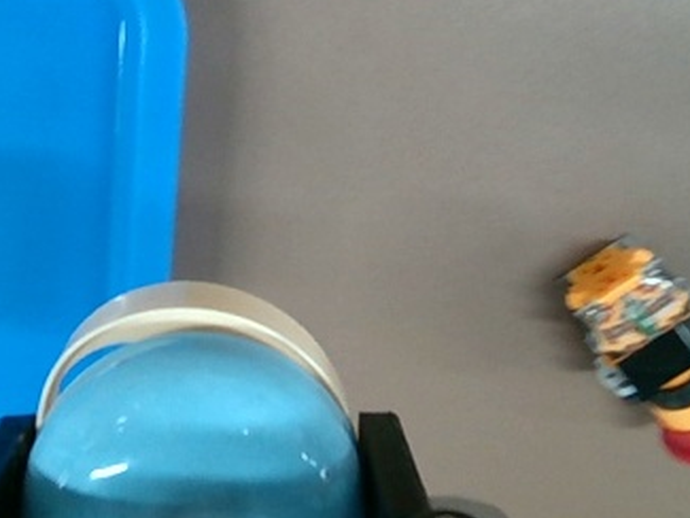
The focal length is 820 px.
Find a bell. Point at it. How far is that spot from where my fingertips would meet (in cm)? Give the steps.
Where the fingertips would meet: at (196, 449), depth: about 16.4 cm
Bell: at (190, 485), depth: about 12.0 cm
Ahead = object depth - fingertip depth = 12.0 - 16.4 = -4.4 cm
Right of the fingertips: about 0.2 cm
Down from the fingertips: about -1.1 cm
Total distance = sqrt(ahead^2 + right^2 + down^2) = sqrt((-4.4)^2 + 0.2^2 + (-1.1)^2) = 4.5 cm
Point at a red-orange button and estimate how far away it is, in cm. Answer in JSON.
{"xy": [661, 349], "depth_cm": 27.4}
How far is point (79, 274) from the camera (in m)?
0.30
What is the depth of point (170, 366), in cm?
13.0
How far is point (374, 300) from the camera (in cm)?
30.4
